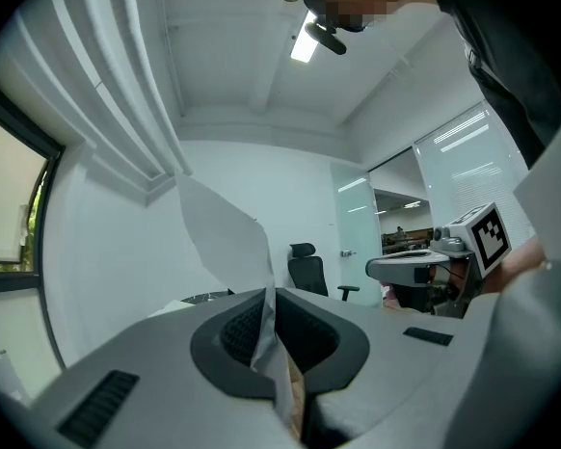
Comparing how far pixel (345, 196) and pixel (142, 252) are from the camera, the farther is pixel (345, 196).
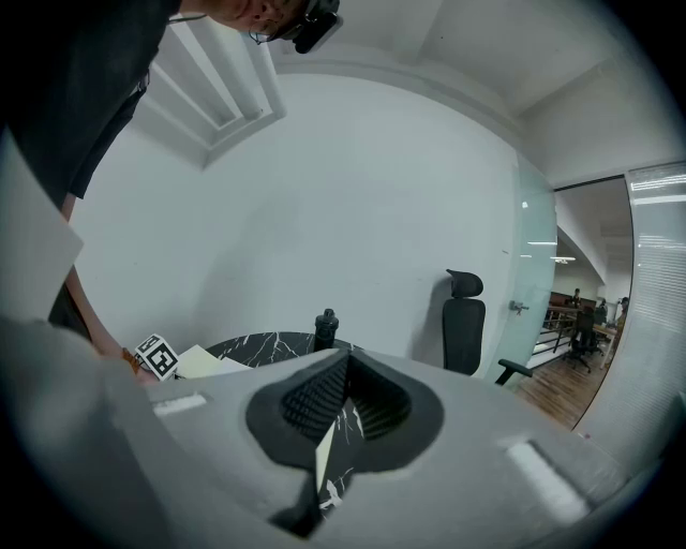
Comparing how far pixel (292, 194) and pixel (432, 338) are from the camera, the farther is pixel (432, 338).
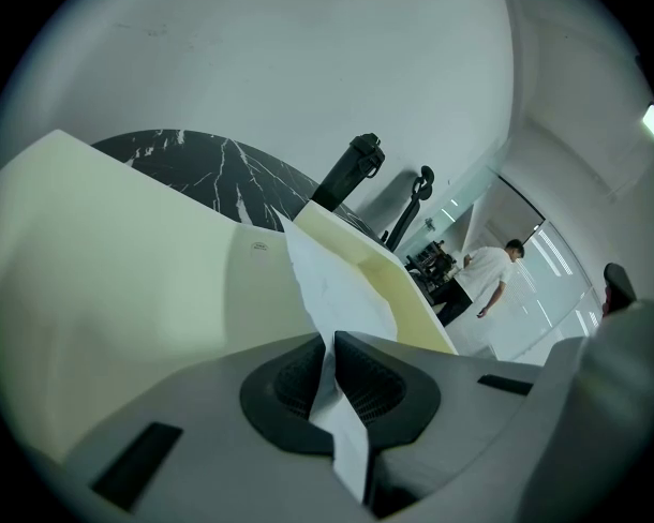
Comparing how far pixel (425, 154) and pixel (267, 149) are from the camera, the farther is pixel (425, 154).
